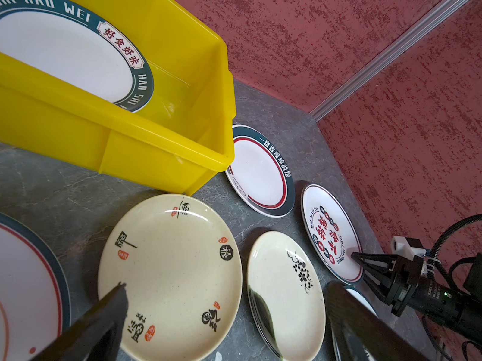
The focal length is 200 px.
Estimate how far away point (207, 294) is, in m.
0.225
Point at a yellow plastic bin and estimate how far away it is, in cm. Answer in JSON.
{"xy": [164, 147], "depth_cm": 17.0}
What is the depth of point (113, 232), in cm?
18.4
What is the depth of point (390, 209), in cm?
64.1
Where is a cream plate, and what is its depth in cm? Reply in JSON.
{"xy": [170, 252], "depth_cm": 22.2}
